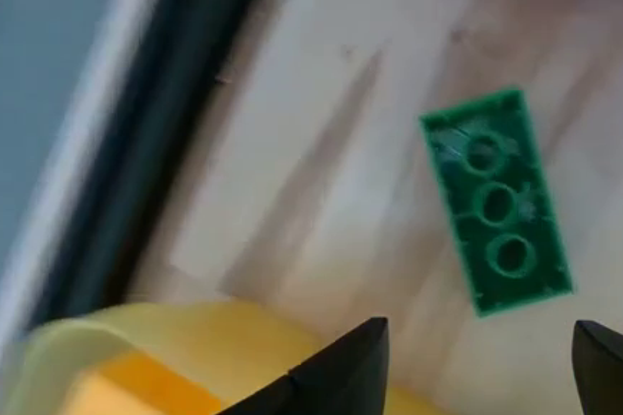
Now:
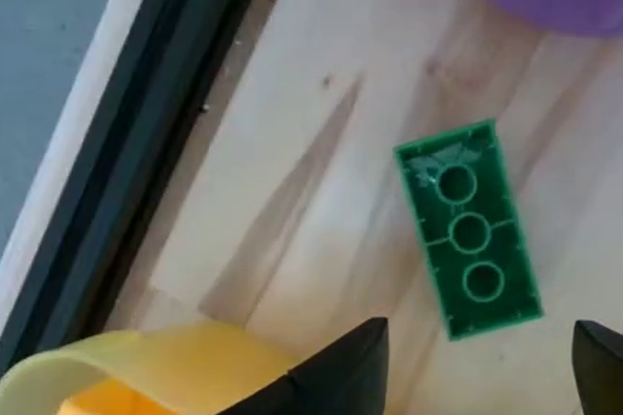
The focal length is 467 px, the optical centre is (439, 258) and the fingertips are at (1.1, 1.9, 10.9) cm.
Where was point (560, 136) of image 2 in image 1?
[592, 105]
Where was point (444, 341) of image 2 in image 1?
[472, 318]
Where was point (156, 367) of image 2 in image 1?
[178, 339]
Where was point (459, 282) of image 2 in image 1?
[487, 256]
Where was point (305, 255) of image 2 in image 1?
[327, 233]
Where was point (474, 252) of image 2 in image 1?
[502, 225]
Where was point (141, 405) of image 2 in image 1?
[166, 377]
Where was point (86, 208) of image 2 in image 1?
[103, 190]
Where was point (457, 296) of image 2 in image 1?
[485, 271]
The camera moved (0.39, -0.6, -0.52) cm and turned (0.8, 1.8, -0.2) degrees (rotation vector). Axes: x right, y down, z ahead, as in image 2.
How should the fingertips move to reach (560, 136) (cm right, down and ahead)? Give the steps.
In image 1: (592, 105)
Lens distortion: small
Without the rotation = (592, 105) rotated by (-0.8, -1.8, 0.2) degrees = (576, 114)
Parallax in y = 114 − 136 = -22 px
Pixels from centre = 114 − 258 = -144 px
Depth = (focal length × move down − pixels from centre × move ahead) ÷ parallax = (467 × (-0.6) − (-144) × (-0.52)) ÷ (-22) = (-280.2 − 74.88) ÷ (-22) = -355.08 ÷ (-22) = 16.1 cm
Right of the camera = (x − centre x) × depth ÷ focal length = (560 − 439) × 16.1 ÷ 467 = 4.2 cm
Down from the camera = (y − centre y) × depth ÷ focal length = (136 − 258) × 16.1 ÷ 467 = -4.2 cm
From the fingertips = (right, down, depth) − fingertips = (4.2, -4.2, 16.1) − (1.1, 1.9, 10.9) = (3.1, -6.1, 5.2) cm
Is that point where the fingertips would close? no
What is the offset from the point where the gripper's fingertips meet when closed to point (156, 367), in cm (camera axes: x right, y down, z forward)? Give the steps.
In image 1: (178, 339)
Lens distortion: small
Without the rotation = (178, 339) rotated by (-0.8, -1.8, 0.2) degrees = (157, 346)
Parallax in y = 346 − 367 = -21 px
Pixels from centre = 346 − 258 = 88 px
Depth = (focal length × move down − pixels from centre × move ahead) ÷ parallax = (467 × (-0.6) − 88 × (-0.52)) ÷ (-21) = (-280.2 − (-45.76)) ÷ (-21) = -234.44 ÷ (-21) = 11.2 cm
Right of the camera = (x − centre x) × depth ÷ focal length = (156 − 439) × 11.2 ÷ 467 = -6.8 cm
Down from the camera = (y − centre y) × depth ÷ focal length = (367 − 258) × 11.2 ÷ 467 = 2.6 cm
From the fingertips = (right, down, depth) − fingertips = (-6.8, 2.6, 11.2) − (1.1, 1.9, 10.9) = (-7.9, 0.7, 0.3) cm
Is that point where the fingertips would close? no
